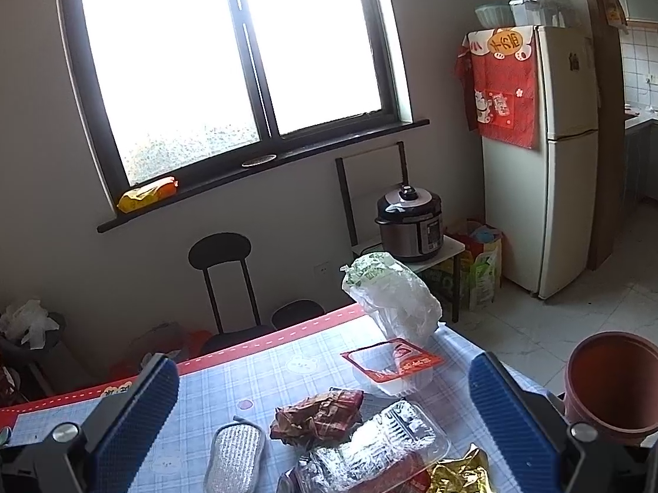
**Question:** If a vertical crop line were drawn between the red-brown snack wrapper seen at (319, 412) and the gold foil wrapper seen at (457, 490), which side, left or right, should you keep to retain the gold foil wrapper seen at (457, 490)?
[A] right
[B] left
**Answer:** [A]

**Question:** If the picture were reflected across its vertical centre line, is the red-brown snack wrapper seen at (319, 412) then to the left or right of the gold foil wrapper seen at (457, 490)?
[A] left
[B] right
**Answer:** [B]

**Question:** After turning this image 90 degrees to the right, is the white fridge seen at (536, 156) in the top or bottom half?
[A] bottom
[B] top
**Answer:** [A]

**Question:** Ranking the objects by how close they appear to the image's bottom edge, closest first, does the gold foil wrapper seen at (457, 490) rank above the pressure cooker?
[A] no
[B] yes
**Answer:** [B]

